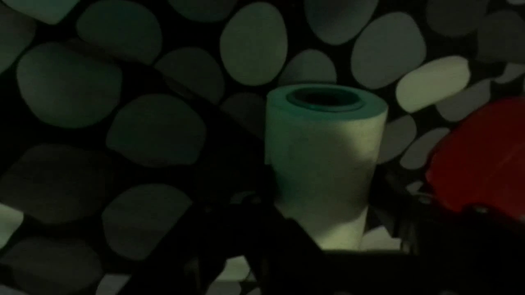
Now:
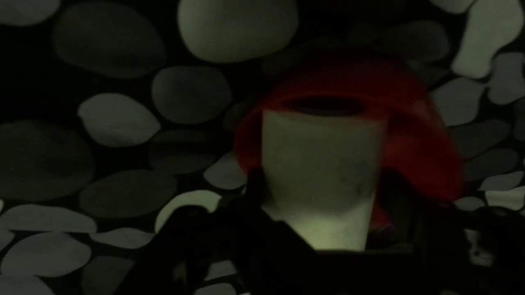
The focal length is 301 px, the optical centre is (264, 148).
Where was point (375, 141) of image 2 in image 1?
moved
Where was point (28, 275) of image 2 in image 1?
out of view
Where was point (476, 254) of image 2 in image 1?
on the gripper
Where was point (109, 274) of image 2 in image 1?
out of view
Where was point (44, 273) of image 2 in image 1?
out of view
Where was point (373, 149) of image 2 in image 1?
moved
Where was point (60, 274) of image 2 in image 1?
out of view
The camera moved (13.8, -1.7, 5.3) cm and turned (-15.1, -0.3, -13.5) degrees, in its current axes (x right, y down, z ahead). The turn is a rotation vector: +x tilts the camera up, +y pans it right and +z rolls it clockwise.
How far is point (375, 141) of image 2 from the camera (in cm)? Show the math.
Same point in image 1: it moved, so can't triangulate
Estimated depth ~ 13.8 cm
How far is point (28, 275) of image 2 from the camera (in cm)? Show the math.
Same point in image 1: out of view, so can't triangulate
Estimated depth ~ 24.2 cm
